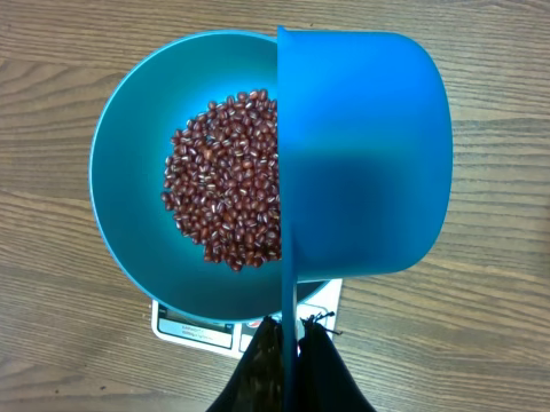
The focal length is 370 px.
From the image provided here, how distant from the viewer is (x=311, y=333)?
0.269 feet

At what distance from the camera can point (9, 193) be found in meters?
0.364

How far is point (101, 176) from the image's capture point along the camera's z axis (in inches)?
9.25

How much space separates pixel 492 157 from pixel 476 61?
0.246 ft

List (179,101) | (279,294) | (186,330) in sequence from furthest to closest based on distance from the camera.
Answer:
1. (186,330)
2. (179,101)
3. (279,294)

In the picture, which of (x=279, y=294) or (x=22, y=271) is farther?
(x=22, y=271)

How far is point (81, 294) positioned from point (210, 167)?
19.3cm

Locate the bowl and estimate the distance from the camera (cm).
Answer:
[126,126], 24.0 cm

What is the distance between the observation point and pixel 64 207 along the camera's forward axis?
1.157 feet

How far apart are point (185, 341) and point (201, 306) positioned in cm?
10.7

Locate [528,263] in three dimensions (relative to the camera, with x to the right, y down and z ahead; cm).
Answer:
(19.8, 4.5, 27.4)

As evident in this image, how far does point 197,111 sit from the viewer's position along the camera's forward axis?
27.1cm

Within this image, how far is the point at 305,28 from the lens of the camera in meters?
0.298

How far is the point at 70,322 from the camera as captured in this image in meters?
0.359

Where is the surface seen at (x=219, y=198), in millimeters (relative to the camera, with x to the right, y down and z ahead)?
(-38, -5, 263)

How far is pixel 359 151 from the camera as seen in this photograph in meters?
0.090

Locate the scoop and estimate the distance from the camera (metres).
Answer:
(362, 149), 0.090 metres

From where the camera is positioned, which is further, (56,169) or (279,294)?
(56,169)

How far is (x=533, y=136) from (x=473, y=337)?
6.45 inches
